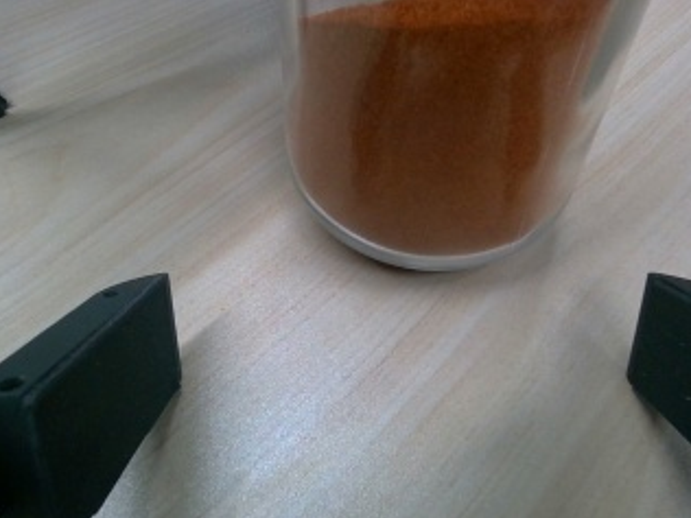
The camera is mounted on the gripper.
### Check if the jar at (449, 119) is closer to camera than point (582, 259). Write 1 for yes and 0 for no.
1

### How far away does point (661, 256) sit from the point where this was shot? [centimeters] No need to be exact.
roughly 15 cm

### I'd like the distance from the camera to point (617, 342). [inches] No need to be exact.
roughly 5 in

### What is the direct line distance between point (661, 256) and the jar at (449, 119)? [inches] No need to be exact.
roughly 4 in

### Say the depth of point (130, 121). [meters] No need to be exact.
roughly 0.18 m

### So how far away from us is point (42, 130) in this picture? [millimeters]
roughly 177 mm

